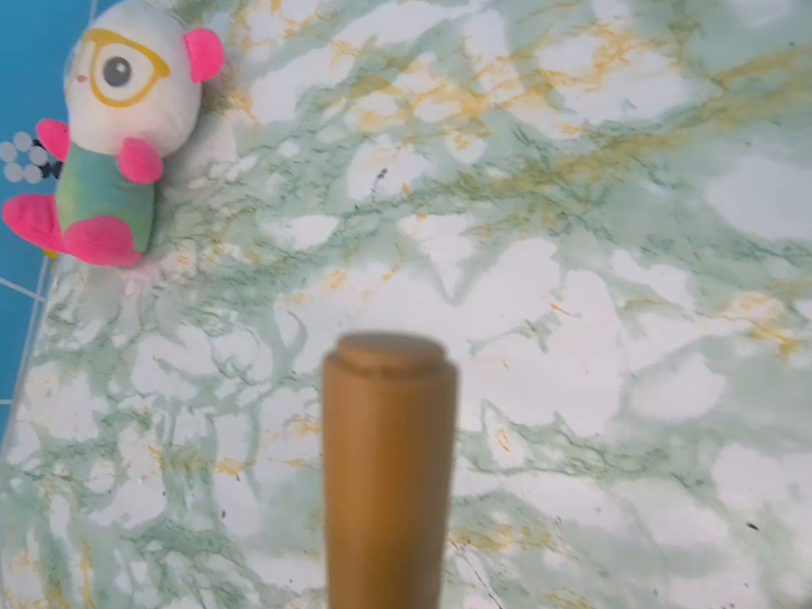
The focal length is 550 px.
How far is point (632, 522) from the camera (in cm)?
26.3
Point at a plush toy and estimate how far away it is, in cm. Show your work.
Location: (141, 64)
Opposite edges: (64, 252), (165, 12)
Size in the image = √((165 − 64)² + (252 − 12)²) = 260 px
Physical size ≈ 18.3 cm
Depth = focal length × physical size ÷ size in the image = 550 × 18.3 ÷ 260 = 38.7 cm
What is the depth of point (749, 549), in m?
0.24
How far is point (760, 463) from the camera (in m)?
0.24
